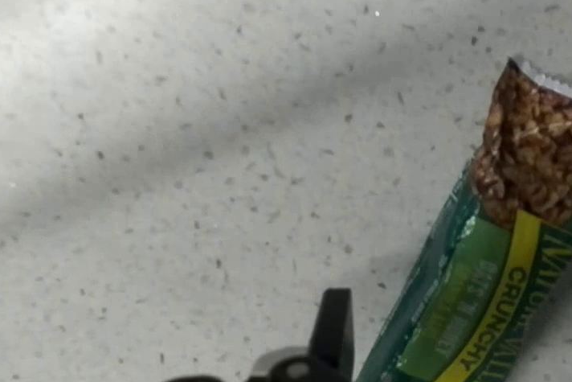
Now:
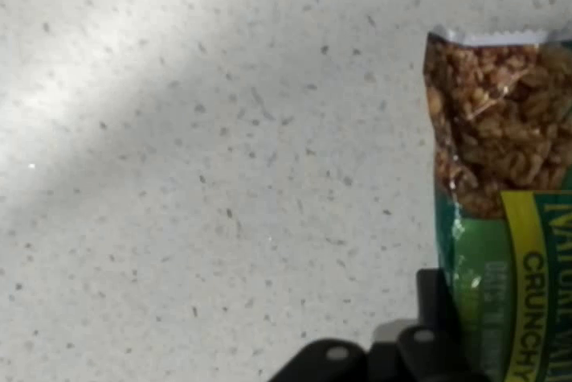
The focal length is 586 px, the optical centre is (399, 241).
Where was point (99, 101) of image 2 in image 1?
[101, 130]
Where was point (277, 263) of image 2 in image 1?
[260, 320]
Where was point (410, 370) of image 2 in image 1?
on the gripper
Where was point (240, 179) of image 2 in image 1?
[237, 231]
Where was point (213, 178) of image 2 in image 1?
[208, 226]
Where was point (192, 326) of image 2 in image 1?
[156, 373]
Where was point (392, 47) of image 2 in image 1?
[416, 126]
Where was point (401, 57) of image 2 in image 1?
[423, 138]
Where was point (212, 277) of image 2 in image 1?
[188, 326]
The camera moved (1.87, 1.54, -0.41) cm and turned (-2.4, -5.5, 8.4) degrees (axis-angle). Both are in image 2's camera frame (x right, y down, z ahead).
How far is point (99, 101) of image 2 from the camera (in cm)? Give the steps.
In image 1: (101, 130)
Lens distortion: small
With the camera's turn undone = (101, 130) rotated by (2.4, 5.5, -8.4) degrees = (153, 149)
Disparity in x = 153 - 99 = 54 px
Pixels from centre = 153 - 399 = -246 px
Depth = (focal length · move right - pixels from centre · move ahead) / disparity = (586 · 1.87 - (-246) · (-0.41)) / 54 = (1095.82 - 100.86) / 54 = 994.96 / 54 = 18.4 cm
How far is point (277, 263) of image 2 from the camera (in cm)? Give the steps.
In image 1: (260, 320)
Lens distortion: small
With the camera's turn undone = (260, 320) rotated by (2.4, 5.5, -8.4) degrees = (330, 309)
Disparity in x = 330 - 277 = 53 px
Pixels from centre = 330 - 399 = -69 px
Depth = (focal length · move right - pixels from centre · move ahead) / disparity = (586 · 1.87 - (-69) · (-0.41)) / 53 = (1095.82 - 28.29) / 53 = 1067.53 / 53 = 20.1 cm
